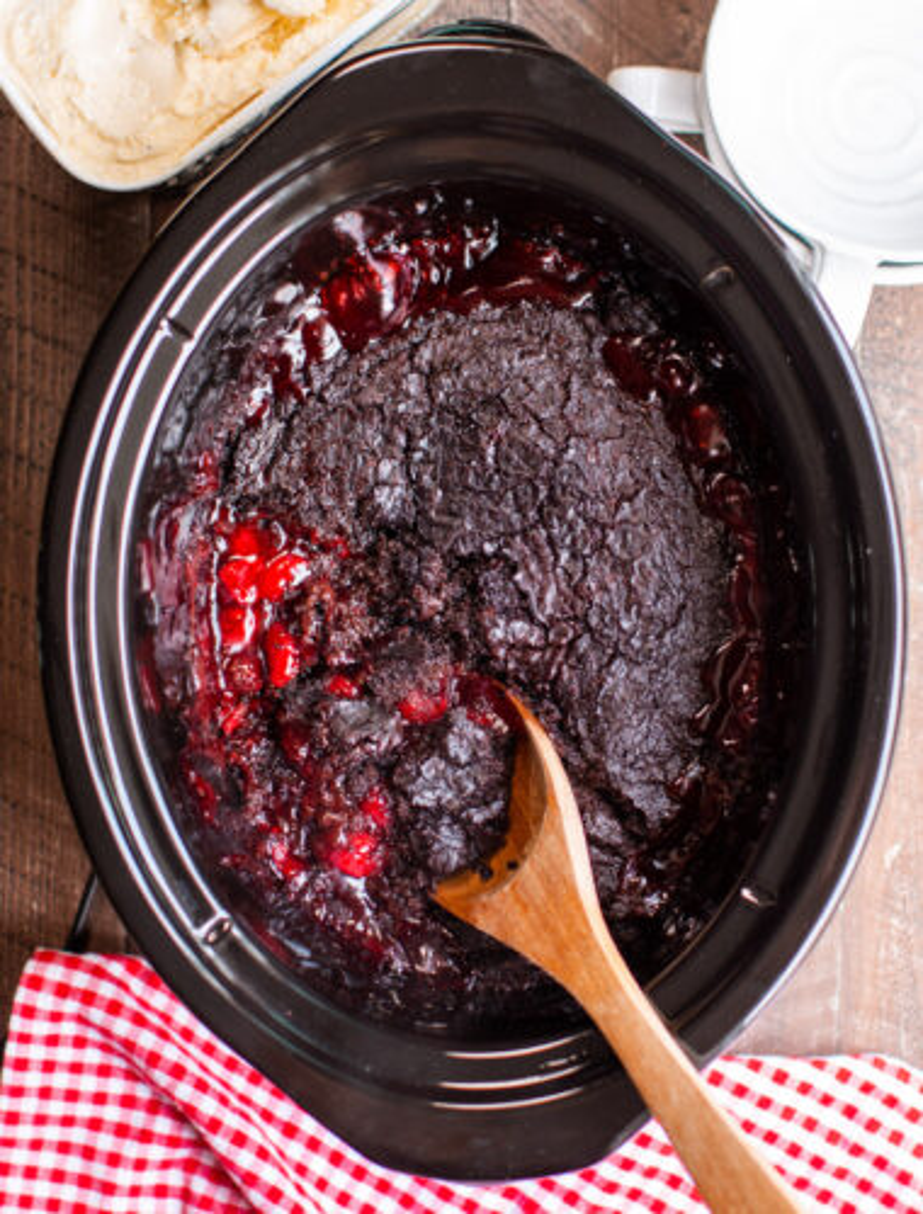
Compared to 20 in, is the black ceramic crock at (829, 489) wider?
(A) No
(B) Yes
A

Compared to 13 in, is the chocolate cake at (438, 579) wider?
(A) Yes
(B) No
B

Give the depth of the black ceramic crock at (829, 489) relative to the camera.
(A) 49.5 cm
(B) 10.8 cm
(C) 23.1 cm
A

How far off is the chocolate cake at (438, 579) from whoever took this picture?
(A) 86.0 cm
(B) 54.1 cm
B

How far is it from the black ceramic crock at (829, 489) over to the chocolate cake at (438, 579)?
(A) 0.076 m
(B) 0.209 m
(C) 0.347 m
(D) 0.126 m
D

